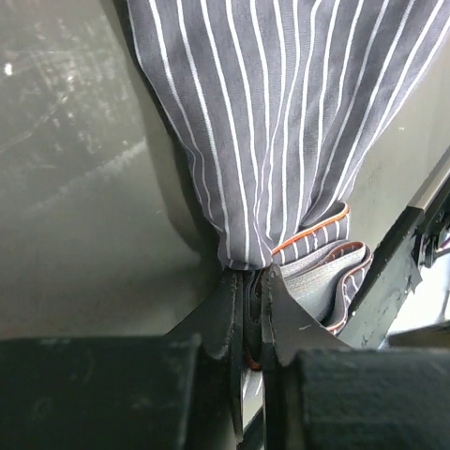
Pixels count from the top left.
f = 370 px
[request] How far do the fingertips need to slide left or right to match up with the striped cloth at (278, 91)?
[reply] 0.8cm right
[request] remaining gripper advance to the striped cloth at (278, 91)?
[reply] 2.7cm
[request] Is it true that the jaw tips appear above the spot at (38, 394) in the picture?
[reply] yes
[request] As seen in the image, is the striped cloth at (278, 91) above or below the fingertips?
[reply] above
